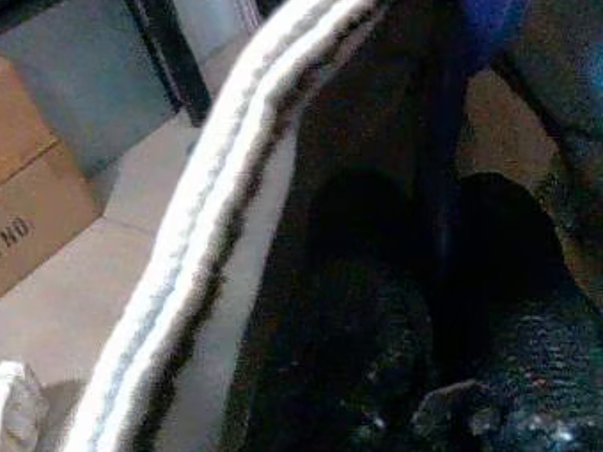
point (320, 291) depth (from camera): 0.069 m.
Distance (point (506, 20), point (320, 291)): 0.030 m.
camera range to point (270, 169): 0.061 m.
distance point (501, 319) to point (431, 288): 0.009 m.
